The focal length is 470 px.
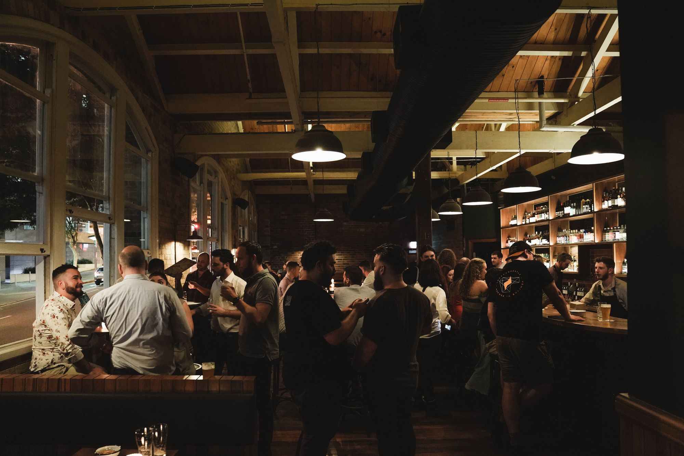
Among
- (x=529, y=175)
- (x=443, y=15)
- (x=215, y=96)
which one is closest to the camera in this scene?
(x=443, y=15)

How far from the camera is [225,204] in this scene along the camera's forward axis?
420 inches

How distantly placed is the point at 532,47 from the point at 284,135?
3.93 metres

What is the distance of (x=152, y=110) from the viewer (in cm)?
637

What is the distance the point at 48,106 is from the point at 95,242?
5.12 feet

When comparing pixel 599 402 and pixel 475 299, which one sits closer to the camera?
pixel 599 402

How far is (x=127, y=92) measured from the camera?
5.46 metres

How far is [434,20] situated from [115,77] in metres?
4.11

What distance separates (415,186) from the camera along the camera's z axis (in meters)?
7.76

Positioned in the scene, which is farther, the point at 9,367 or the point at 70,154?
the point at 70,154

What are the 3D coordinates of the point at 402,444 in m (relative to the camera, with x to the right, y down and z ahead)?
(0.34, 1.21, 2.63)

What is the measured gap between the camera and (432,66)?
106 inches

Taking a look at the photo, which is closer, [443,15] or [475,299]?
[443,15]

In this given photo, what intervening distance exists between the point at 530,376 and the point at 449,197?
23.8 ft

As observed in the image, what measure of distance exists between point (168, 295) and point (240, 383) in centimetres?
74

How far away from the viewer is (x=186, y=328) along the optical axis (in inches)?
110

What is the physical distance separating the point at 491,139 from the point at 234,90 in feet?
14.2

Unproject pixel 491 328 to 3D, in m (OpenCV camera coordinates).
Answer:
(1.16, 0.77, 3.63)

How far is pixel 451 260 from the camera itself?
248 inches

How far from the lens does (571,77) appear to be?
682 cm

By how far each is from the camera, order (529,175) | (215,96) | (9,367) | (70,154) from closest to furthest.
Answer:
(9,367) → (70,154) → (529,175) → (215,96)

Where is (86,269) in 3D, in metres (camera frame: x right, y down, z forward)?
(-2.63, 0.43, 4.83)

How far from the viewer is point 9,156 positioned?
3.54 meters
